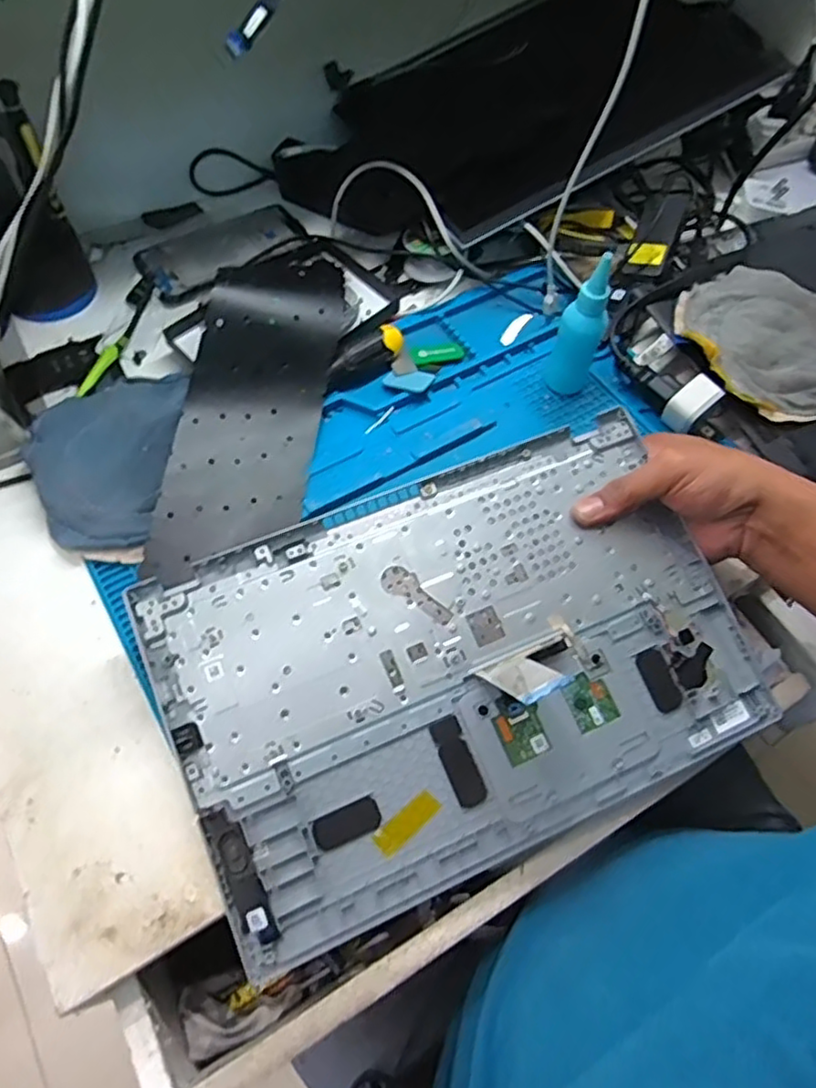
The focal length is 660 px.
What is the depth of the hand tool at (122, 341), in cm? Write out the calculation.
Opposite edges: (150, 280), (86, 396)
Actual span across the line of sight ≈ 11.2 cm
Apparent span = √((150 − 86)² + (396 − 280)²) = 132 px
Distance = focal length × actual span ÷ apparent span = 660 × 11.2 ÷ 132 = 56.0 cm
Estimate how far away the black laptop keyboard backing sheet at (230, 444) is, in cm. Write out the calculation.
Opposite edges: (263, 262), (179, 584)
Actual span across the line of sight ≈ 25.1 cm
Apparent span = √((263 − 179)² + (584 − 262)²) = 333 px
Distance = focal length × actual span ÷ apparent span = 660 × 25.1 ÷ 333 = 49.7 cm
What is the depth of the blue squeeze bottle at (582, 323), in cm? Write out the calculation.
Opposite edges: (607, 252), (559, 396)
Actual span across the line of sight ≈ 12.1 cm
Apparent span = √((607 − 559)² + (396 − 252)²) = 152 px
Distance = focal length × actual span ÷ apparent span = 660 × 12.1 ÷ 152 = 52.5 cm
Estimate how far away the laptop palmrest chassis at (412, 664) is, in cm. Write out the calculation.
Opposite edges: (192, 805), (709, 565)
Actual span across the line of sight ≈ 36.4 cm
Apparent span = √((709 − 192)² + (805 − 565)²) = 570 px
Distance = focal length × actual span ÷ apparent span = 660 × 36.4 ÷ 570 = 42.1 cm
